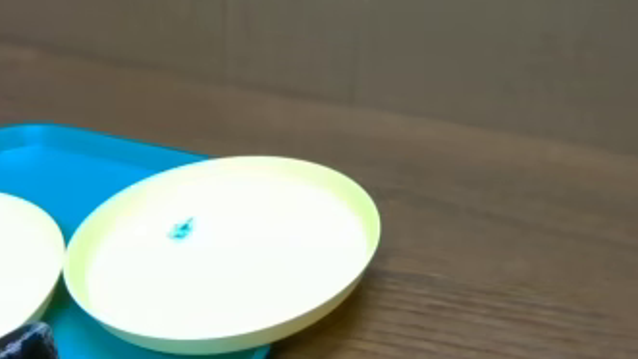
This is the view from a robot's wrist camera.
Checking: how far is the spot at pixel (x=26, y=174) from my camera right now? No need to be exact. 49 cm
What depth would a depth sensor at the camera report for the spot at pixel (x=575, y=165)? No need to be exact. 55 cm
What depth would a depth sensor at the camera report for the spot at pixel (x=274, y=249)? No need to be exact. 41 cm
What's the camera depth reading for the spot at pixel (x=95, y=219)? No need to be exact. 40 cm
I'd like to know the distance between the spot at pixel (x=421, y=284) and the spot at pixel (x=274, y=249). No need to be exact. 10 cm
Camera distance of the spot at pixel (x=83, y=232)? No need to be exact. 39 cm
